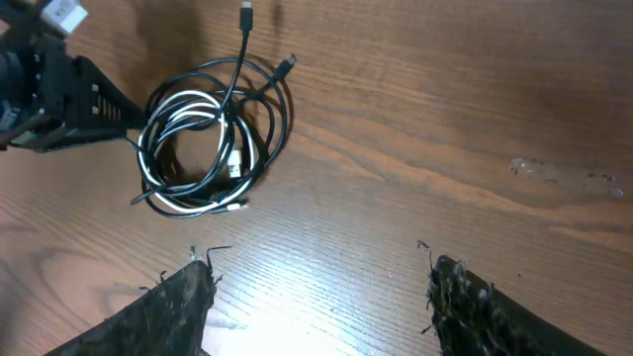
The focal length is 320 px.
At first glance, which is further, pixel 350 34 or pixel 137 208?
pixel 137 208

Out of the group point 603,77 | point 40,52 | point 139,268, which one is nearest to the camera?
point 40,52

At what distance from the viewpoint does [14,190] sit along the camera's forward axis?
16.26 inches

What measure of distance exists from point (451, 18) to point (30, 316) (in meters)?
0.581

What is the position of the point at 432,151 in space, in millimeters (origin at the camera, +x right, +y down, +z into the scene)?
(107, -22, 288)

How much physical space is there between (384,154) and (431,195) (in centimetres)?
5.6

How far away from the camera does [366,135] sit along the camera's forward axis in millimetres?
304

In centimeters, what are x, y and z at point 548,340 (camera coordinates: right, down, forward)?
(4.3, 3.0, 5.8)

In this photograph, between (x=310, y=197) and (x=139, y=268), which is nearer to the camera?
(x=310, y=197)

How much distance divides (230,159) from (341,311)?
7.16 inches

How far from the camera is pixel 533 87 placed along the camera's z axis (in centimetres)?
27.2

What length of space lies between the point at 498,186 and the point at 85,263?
0.451 m

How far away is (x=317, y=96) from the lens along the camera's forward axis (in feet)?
1.048

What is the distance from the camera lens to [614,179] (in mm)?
252

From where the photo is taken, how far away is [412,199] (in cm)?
29.0

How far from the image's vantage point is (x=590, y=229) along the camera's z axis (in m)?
0.253

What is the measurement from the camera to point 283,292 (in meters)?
0.314

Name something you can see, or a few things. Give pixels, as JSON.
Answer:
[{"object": "cables", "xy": [214, 138]}]
